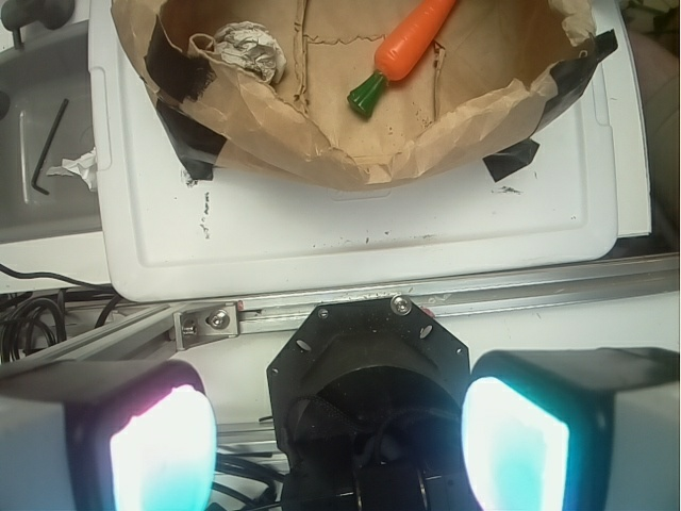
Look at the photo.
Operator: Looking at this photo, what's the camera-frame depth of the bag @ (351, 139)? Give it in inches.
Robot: 10.6 inches
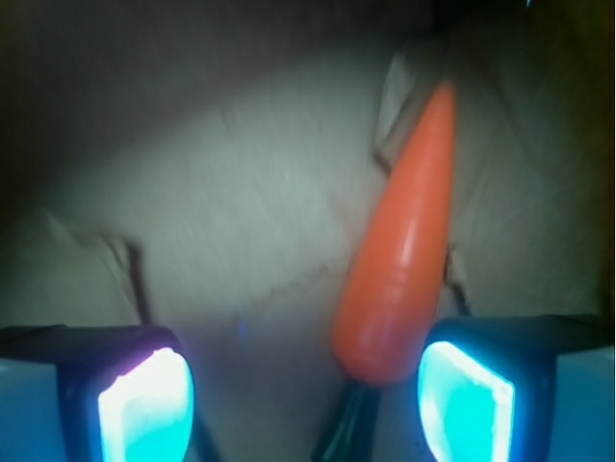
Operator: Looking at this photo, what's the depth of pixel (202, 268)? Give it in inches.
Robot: 4.1 inches
